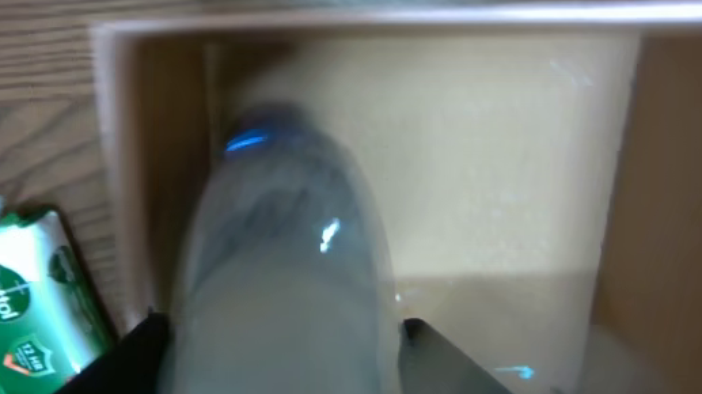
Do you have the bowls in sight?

Nope.

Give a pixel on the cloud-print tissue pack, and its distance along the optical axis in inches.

Not visible.

